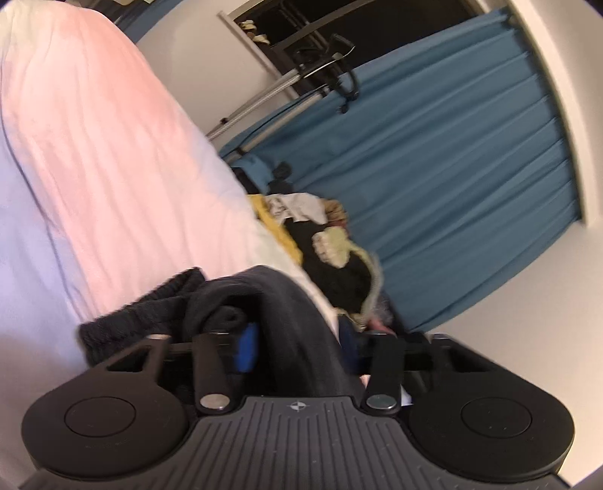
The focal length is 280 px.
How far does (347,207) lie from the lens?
4.908ft

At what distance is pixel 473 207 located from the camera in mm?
1418

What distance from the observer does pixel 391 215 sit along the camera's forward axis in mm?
1503

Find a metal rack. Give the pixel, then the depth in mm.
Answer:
[263,94], 1011 mm

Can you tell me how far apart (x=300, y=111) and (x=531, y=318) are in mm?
1782

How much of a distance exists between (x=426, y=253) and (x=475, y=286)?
528 mm

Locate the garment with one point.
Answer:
(286, 301)

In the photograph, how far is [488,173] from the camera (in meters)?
1.336

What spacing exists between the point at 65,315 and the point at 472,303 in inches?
84.75

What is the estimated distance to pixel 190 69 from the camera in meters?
1.205

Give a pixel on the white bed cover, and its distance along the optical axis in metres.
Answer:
(94, 169), 0.191 metres

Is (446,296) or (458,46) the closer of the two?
(458,46)

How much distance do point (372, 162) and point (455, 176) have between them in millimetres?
503

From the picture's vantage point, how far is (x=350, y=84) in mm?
1027

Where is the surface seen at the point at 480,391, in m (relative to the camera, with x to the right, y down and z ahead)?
(0.047, 0.035, 0.054)

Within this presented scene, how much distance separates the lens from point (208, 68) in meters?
1.207

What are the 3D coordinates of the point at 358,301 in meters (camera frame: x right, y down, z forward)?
(0.273, 0.214, 1.209)

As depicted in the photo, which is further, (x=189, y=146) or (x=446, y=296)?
(x=446, y=296)

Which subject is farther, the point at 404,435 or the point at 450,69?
the point at 450,69

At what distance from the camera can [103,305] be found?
0.158 metres
